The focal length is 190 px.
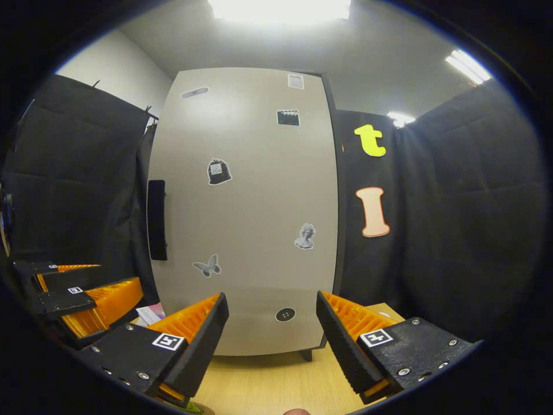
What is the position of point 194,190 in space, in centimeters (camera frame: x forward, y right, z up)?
(29.3, -14.0, 3.4)

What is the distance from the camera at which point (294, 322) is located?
0.320m

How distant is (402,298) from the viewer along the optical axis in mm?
754

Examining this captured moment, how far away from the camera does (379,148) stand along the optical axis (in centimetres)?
102.3

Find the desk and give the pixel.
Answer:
(269, 383)

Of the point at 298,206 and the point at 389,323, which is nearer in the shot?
the point at 389,323

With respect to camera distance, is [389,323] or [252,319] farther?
[252,319]

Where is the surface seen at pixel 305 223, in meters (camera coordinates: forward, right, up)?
(0.330, 0.052, -0.032)

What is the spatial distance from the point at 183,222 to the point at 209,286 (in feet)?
0.460

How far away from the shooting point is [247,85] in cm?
31.5

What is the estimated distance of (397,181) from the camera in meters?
0.952

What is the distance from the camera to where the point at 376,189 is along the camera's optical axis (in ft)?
3.116

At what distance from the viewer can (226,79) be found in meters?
0.305

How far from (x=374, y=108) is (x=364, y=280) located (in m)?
1.452

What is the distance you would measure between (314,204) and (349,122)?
1.108 m

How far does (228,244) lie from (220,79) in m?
0.399

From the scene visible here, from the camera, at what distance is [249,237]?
0.310 meters
